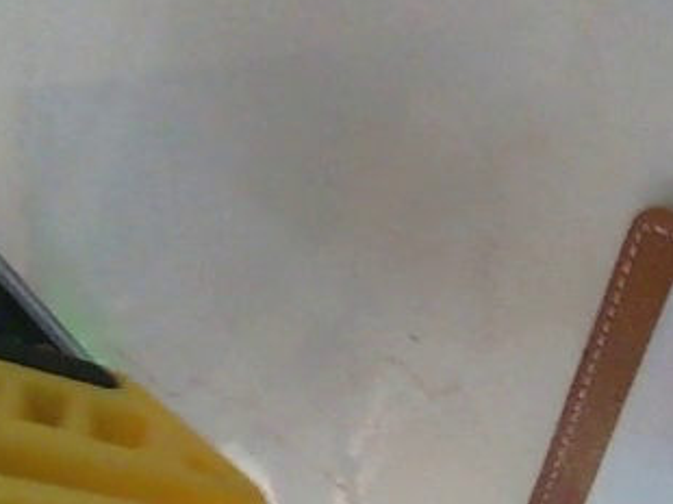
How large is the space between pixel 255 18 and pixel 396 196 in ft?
0.184

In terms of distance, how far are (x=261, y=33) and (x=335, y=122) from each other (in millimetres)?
30

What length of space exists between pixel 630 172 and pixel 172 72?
0.457ft

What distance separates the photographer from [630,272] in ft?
0.462

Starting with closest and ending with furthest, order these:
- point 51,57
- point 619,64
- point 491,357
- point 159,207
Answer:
point 619,64, point 491,357, point 159,207, point 51,57

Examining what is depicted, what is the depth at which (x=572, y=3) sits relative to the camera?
141 millimetres

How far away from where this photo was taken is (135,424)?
148mm

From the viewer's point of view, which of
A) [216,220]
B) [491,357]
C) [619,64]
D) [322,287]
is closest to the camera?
[619,64]

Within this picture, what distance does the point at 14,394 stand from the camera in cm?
14.0

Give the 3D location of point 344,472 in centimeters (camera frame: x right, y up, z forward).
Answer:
(0.2, -6.0, 22.7)

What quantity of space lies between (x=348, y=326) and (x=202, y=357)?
76 mm

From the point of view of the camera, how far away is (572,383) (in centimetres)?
15.7

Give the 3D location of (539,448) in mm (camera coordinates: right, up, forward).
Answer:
(42, -40, 170)

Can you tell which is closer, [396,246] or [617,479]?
[617,479]

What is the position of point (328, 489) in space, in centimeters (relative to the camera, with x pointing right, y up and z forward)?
(-0.2, -6.7, 23.5)

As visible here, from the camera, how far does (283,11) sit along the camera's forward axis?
0.197 meters

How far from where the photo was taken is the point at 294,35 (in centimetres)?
19.6

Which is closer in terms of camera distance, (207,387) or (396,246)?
(396,246)

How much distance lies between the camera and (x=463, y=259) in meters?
0.174

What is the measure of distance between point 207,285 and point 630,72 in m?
0.152

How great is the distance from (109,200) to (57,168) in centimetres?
3.6

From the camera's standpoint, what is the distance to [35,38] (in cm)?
29.7
